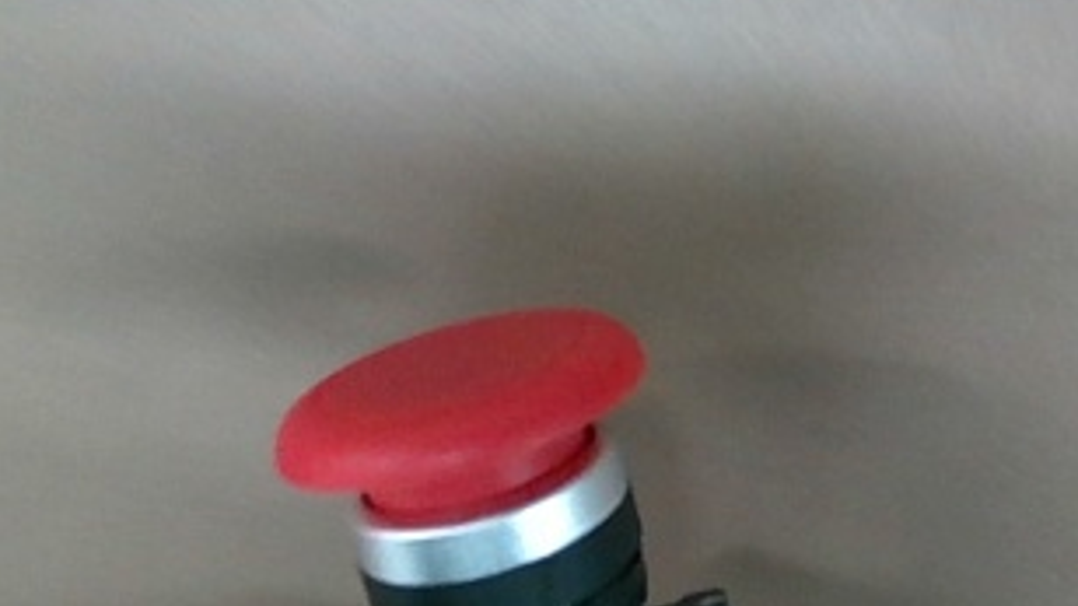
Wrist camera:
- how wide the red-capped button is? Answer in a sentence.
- The red-capped button measures 3.7cm across.
